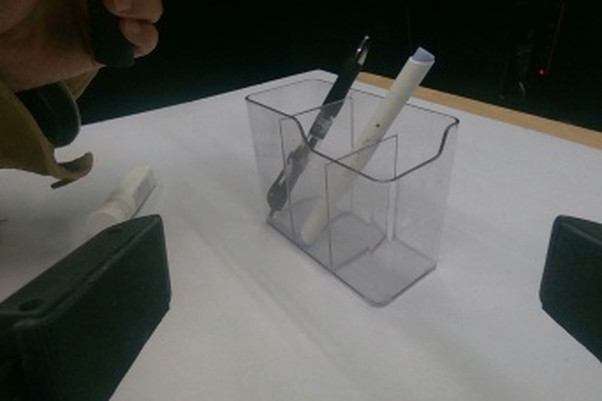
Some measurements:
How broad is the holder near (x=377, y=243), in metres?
That'd be about 0.129 m.
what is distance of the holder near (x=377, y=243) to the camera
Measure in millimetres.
It's roughly 203 mm from the lens.
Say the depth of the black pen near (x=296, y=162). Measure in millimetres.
231 mm, roughly.
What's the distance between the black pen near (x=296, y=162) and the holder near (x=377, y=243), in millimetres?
Around 69 mm.
